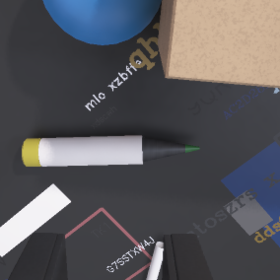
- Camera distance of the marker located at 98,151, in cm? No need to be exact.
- 20 cm
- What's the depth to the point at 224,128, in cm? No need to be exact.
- 21 cm
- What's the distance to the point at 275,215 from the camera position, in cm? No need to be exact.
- 23 cm
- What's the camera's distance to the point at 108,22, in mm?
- 146 mm
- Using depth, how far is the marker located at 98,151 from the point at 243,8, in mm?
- 120 mm
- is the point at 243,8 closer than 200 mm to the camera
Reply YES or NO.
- YES
